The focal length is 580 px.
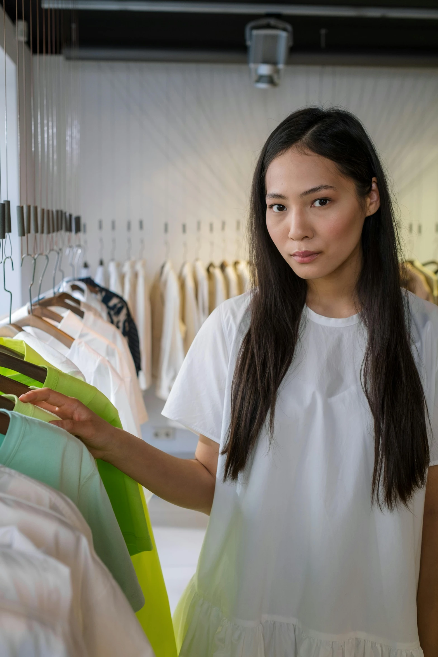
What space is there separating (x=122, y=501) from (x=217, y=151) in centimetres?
285

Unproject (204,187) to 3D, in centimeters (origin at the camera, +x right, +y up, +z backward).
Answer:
(-9, 84, -344)

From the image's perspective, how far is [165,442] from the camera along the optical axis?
3.45 metres

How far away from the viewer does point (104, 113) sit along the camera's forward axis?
3.34 metres

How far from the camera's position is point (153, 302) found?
315 cm

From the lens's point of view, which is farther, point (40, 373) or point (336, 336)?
point (336, 336)

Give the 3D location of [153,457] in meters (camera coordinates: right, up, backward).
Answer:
(-0.11, -0.21, -0.94)

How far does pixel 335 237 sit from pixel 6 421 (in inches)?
22.2

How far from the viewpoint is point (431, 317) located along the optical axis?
1006 millimetres

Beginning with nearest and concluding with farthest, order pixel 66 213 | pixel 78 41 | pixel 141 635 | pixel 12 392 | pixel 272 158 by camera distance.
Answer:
pixel 141 635
pixel 12 392
pixel 272 158
pixel 66 213
pixel 78 41

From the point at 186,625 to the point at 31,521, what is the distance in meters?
0.61

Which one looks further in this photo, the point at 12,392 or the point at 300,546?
the point at 300,546

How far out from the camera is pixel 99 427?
0.85m

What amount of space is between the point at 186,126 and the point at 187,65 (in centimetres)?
34

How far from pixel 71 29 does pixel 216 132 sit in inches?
38.6

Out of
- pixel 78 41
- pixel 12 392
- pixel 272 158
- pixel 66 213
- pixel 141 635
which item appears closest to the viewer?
pixel 141 635

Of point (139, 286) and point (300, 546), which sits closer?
point (300, 546)

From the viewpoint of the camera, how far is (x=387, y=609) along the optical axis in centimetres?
95

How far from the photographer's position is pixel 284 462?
0.98 m

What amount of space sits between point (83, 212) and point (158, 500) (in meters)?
1.70

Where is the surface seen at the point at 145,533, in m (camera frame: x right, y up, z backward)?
(-0.11, -0.32, -0.89)

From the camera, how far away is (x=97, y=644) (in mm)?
522

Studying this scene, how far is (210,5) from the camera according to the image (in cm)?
255
